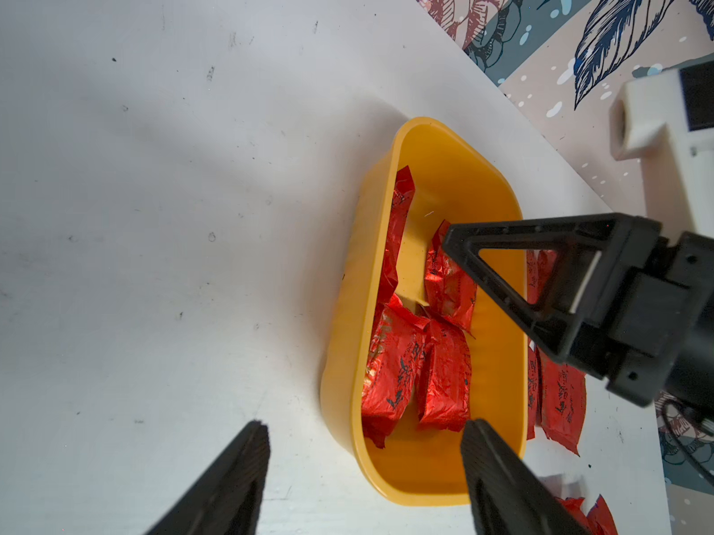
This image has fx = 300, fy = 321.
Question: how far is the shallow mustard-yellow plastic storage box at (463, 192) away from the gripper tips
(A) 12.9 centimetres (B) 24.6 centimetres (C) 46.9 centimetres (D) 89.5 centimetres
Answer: (B) 24.6 centimetres

